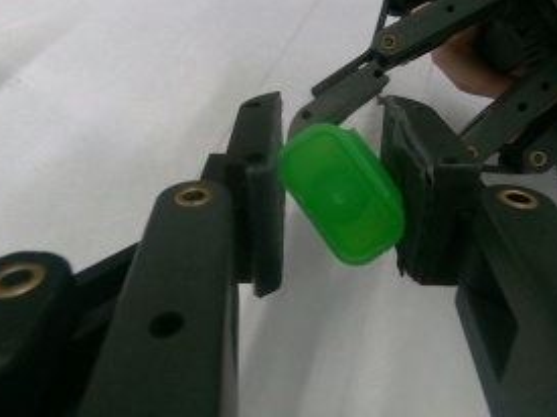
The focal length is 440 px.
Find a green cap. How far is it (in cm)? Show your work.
Pixel: (335, 179)
Opposite edges: (302, 134), (386, 248)
Size in pixels = √((386 − 302)² + (248 − 134)²) = 142 px
Actual size ≈ 3.0 cm
Depth = focal length × actual size ÷ size in pixels = 440 × 3.0 ÷ 142 = 9.3 cm
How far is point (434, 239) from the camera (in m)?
0.087
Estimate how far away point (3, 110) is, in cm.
17.9
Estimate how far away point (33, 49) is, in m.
0.200
